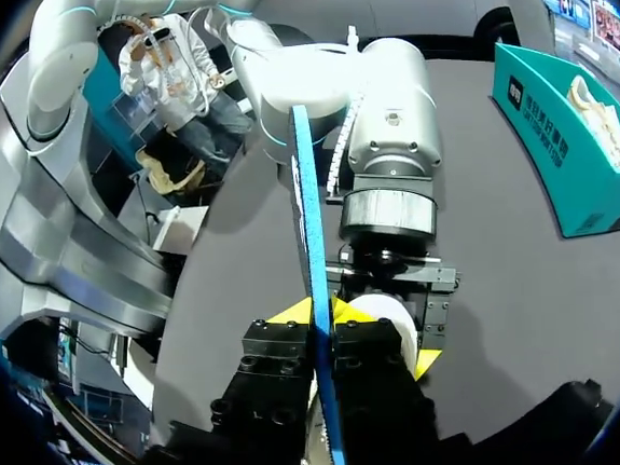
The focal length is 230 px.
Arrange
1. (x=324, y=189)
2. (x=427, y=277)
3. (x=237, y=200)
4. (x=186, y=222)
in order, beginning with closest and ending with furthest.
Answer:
(x=427, y=277) → (x=324, y=189) → (x=237, y=200) → (x=186, y=222)

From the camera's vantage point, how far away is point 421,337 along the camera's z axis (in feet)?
0.55

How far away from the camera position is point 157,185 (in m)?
1.49

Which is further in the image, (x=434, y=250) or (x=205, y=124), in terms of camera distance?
(x=205, y=124)

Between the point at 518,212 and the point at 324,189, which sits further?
the point at 324,189

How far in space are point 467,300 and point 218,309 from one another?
0.33 m

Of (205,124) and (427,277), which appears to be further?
(205,124)

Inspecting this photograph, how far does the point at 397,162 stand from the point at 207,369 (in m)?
0.35

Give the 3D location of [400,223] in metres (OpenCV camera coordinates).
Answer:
(0.051, -0.004, 0.123)

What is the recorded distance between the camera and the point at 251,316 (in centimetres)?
28.8

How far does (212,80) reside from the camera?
989 millimetres

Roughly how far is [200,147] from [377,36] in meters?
1.97

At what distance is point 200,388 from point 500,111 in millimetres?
741

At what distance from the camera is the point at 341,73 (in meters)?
0.20

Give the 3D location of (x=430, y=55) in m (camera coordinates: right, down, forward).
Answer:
(1.212, -1.778, 1.555)

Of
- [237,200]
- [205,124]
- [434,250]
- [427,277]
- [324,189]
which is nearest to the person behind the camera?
[427,277]

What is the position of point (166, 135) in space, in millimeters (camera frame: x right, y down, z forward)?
(-1260, -809, 1570)

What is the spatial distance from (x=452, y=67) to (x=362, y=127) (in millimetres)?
574

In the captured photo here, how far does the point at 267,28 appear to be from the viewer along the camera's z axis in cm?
29.7

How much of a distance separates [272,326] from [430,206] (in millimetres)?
112

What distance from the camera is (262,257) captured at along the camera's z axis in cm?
33.1

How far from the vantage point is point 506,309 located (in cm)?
17.4

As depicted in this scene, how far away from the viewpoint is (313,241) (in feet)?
0.33
